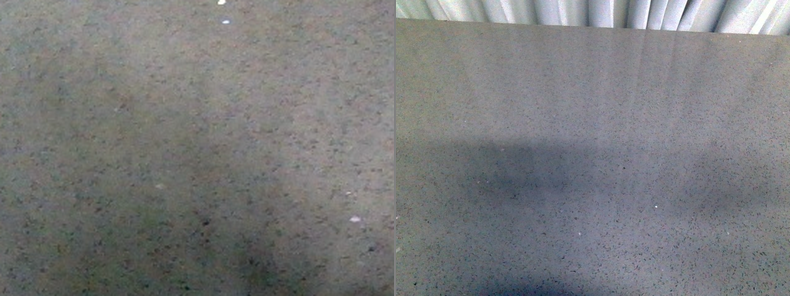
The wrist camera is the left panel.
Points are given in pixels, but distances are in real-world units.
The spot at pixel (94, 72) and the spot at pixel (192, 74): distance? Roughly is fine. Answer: approximately 5 cm
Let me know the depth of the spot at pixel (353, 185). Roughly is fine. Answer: approximately 28 cm
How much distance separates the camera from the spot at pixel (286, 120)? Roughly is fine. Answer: approximately 31 cm
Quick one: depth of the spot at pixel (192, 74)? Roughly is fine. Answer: approximately 34 cm
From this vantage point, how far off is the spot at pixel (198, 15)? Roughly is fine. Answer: approximately 37 cm
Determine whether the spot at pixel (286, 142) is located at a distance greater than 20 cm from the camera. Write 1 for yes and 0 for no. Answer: 1
